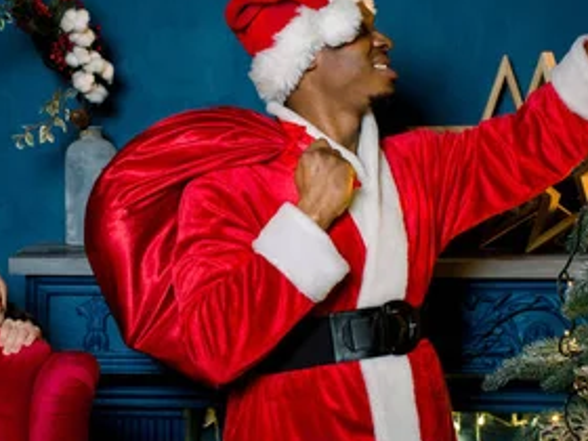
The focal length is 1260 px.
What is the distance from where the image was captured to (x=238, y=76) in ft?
10.4

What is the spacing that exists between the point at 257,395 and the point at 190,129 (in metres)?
0.50

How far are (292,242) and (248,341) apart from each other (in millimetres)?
181

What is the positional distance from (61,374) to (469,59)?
1.67 meters

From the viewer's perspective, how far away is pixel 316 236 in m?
2.08

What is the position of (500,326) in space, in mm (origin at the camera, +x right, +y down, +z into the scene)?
(466, 240, 2900)

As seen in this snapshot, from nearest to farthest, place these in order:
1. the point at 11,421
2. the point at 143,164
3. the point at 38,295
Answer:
the point at 11,421
the point at 143,164
the point at 38,295

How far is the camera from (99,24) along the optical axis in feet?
10.3

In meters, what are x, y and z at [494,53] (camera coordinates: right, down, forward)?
(0.50, -0.42, 3.20)

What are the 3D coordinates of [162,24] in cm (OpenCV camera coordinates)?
(-33, -50, 317)

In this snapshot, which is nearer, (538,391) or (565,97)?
(565,97)

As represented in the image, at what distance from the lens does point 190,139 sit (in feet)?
7.48

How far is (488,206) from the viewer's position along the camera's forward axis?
245 centimetres

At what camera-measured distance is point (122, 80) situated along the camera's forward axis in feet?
10.4

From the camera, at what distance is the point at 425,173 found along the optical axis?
2.41 m

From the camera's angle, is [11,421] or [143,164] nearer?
[11,421]

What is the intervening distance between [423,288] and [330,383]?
0.90 feet

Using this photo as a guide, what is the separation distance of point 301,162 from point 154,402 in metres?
0.94

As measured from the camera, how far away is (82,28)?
2962 mm

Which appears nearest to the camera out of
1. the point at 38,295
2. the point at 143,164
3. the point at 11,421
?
the point at 11,421

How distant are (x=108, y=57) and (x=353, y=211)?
1.15m

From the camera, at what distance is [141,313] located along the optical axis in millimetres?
2144

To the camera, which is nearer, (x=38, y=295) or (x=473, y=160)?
(x=473, y=160)
